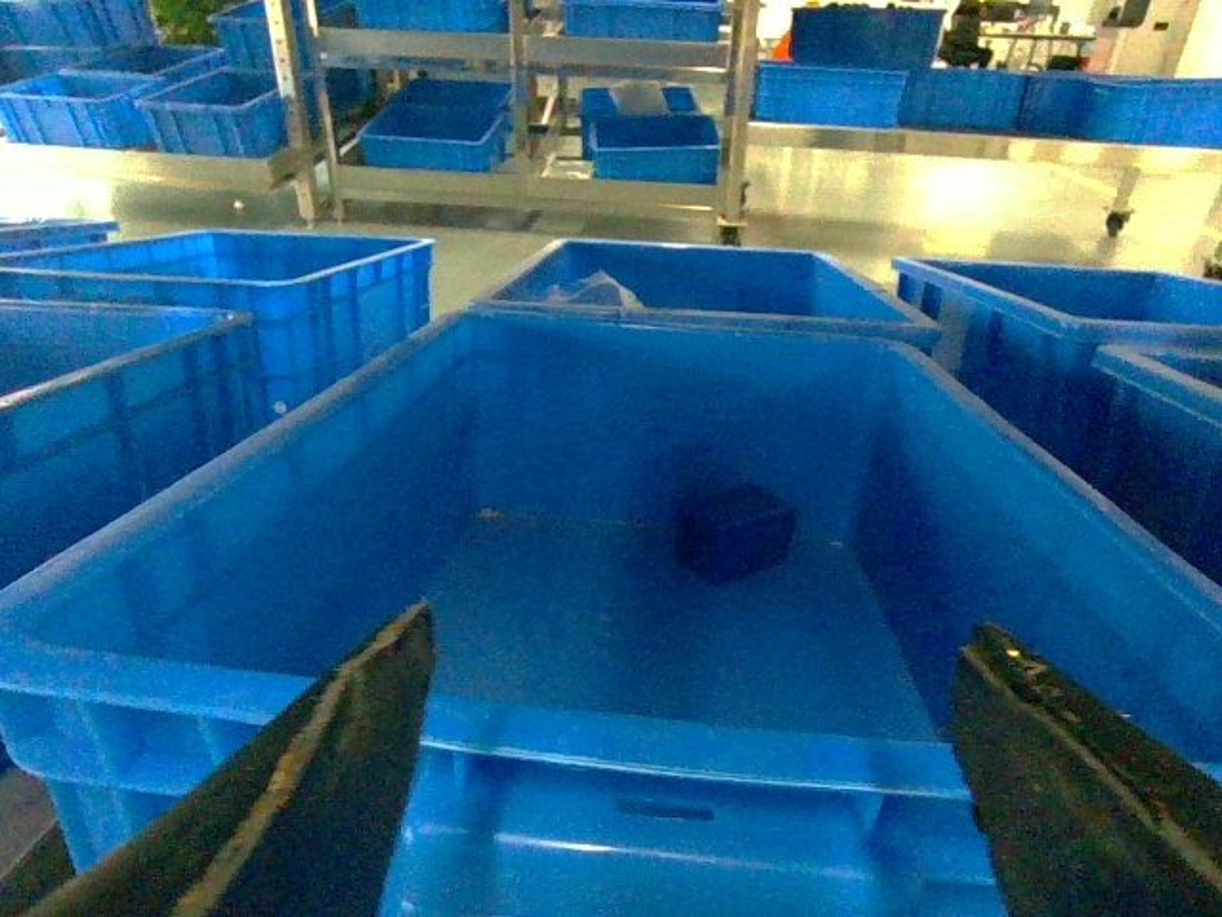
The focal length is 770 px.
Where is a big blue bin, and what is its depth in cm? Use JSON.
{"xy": [808, 291], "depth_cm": 98.0}
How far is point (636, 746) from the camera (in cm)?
15.0
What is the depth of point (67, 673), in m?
0.161
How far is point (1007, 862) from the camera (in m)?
0.087
